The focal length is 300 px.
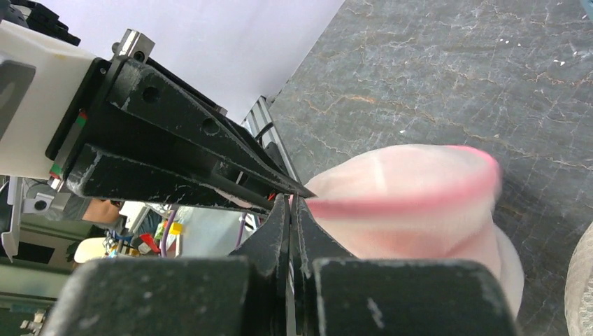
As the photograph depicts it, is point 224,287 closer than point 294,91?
Yes

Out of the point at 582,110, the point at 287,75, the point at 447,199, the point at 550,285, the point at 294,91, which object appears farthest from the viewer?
the point at 287,75

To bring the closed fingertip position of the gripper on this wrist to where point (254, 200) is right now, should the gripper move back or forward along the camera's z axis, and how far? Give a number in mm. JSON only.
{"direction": "forward", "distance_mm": 20}

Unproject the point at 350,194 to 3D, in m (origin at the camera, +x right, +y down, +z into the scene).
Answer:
(0.031, 0.014, 0.170)

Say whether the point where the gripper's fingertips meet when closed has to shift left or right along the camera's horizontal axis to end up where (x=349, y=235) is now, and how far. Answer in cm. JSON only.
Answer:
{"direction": "right", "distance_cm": 3.1}

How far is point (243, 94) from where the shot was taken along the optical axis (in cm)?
76.0

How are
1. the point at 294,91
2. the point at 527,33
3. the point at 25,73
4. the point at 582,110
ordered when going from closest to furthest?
the point at 25,73 → the point at 582,110 → the point at 527,33 → the point at 294,91

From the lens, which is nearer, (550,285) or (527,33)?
(550,285)

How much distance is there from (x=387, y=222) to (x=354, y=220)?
1.8cm

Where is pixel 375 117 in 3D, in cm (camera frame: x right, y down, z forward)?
(10.8, -6.9, 40.8)

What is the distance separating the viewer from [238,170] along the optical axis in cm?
16.7

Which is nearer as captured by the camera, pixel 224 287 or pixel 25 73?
pixel 224 287

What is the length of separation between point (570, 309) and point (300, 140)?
417 mm

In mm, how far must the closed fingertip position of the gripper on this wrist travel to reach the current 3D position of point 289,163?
385

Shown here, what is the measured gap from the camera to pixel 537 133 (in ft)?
0.807

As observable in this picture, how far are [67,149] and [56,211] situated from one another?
0.822 metres

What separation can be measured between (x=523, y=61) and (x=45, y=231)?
232.98 inches

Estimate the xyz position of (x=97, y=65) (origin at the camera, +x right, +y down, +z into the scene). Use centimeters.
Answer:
(-8.6, -4.5, 13.0)

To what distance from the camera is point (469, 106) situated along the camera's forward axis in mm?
303

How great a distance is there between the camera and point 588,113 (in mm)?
225

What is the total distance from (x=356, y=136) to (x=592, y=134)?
0.243 metres

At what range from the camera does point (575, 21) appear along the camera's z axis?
0.256 metres

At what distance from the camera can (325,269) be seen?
0.034m

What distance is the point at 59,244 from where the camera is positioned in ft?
15.373

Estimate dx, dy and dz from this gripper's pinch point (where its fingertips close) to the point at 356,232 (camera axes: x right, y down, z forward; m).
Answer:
(0.035, 0.018, 0.015)

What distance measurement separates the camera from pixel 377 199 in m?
0.166

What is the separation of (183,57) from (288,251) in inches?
27.44
